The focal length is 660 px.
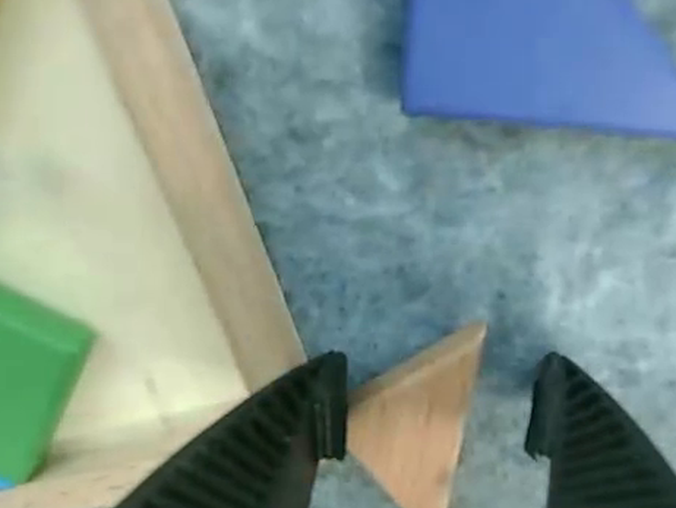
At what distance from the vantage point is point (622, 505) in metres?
0.083

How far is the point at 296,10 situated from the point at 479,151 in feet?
0.119

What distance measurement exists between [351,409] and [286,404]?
0.051ft

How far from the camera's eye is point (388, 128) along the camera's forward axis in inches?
4.20

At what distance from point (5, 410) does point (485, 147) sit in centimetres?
9.7

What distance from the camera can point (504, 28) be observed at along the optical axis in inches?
3.58

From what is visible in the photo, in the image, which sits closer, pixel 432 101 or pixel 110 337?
pixel 432 101

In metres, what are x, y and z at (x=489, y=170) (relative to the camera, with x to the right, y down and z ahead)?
(0.025, -0.014, 0.107)

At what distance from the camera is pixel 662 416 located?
4.62 inches

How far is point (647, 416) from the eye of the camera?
0.387ft

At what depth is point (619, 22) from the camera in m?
0.088

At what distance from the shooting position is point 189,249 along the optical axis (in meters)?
0.111

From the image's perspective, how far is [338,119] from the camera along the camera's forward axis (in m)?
0.107

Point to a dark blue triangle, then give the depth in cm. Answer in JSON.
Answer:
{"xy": [526, 22], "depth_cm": 9.0}

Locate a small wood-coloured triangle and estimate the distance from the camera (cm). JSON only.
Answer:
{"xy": [416, 432], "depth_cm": 11.3}

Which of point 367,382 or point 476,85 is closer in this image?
point 476,85

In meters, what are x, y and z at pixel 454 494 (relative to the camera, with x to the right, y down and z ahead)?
(0.023, 0.047, 0.130)
